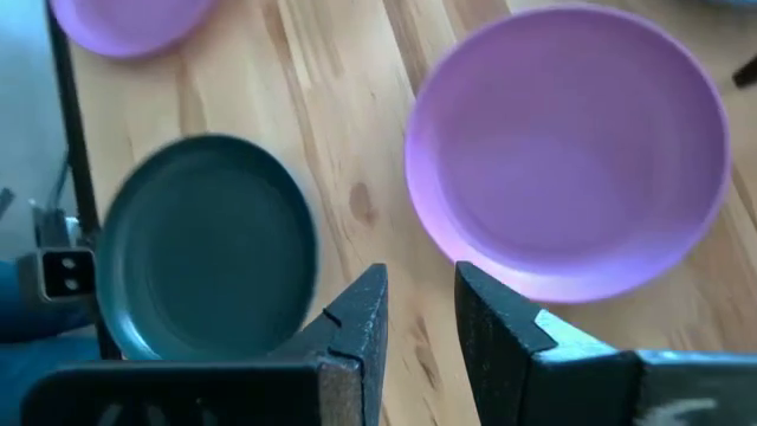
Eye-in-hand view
Which way must you shift to be aligned with the purple plate at pixel (569, 157): left or right? Tell me briefly.
=> For the purple plate at pixel (569, 157), it's right.
How far forward, along the gripper's axis, is the purple plate at pixel (569, 157) from the tips of the jaws? Use cm. Tell me briefly.
=> 17 cm ahead.
